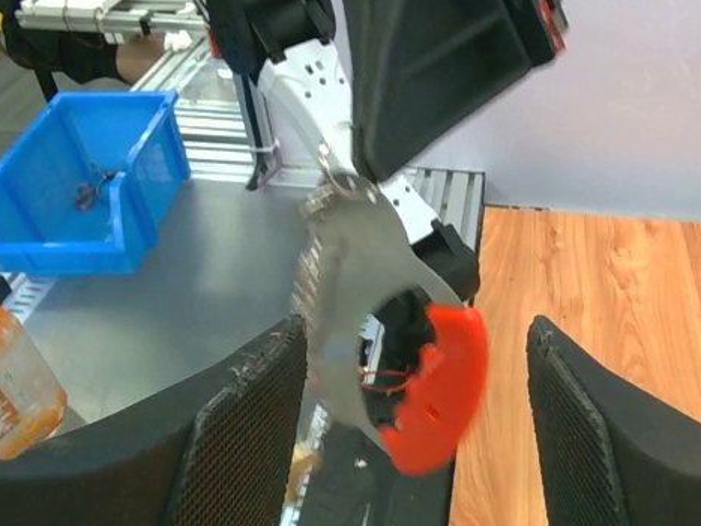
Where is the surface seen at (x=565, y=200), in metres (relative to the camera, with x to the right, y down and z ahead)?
(0.294, -0.085, 0.851)

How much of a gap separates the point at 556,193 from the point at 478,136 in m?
0.134

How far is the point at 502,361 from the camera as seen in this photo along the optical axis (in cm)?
63.2

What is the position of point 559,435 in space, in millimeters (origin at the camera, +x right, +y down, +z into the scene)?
(35, 29, 104)

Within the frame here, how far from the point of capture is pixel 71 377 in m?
0.675

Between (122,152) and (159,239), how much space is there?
15.1 centimetres

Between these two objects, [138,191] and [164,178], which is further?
[164,178]

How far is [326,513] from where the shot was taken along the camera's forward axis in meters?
0.538

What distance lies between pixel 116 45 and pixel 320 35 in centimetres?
94.3

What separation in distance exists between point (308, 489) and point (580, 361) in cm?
48.5

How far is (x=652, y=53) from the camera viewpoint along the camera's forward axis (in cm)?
69.0

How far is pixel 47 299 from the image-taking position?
2.494 ft

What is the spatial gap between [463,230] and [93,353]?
0.423m

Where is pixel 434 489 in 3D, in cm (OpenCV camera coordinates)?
(7.2, 19.0, 54.4)

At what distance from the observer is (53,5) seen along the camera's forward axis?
127.9 centimetres

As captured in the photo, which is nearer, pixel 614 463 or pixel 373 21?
pixel 614 463

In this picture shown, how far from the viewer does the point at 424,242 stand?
54.9 cm

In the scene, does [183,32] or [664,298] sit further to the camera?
[183,32]

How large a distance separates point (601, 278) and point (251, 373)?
0.661 m

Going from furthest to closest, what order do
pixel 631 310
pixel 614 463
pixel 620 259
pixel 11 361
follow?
pixel 620 259, pixel 631 310, pixel 11 361, pixel 614 463

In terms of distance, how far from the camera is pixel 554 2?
23.0 centimetres

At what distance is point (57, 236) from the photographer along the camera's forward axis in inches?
32.72

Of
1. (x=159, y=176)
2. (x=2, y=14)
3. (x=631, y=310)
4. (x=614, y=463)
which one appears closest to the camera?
(x=614, y=463)
